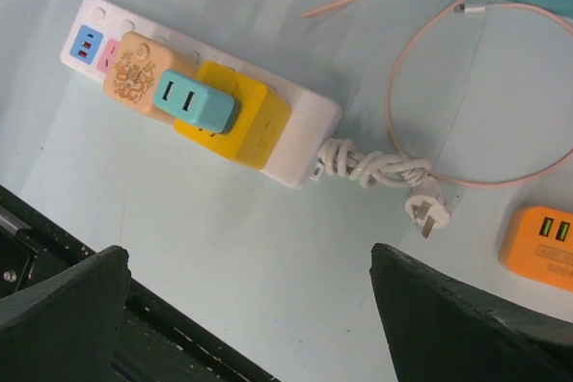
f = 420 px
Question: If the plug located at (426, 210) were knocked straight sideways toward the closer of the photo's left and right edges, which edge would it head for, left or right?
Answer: right

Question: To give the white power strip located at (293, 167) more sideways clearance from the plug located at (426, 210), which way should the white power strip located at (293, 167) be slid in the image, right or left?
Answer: left

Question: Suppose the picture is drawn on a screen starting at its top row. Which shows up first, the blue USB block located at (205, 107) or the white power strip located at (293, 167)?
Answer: the blue USB block

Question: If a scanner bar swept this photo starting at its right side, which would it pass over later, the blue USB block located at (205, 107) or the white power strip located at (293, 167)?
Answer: the blue USB block

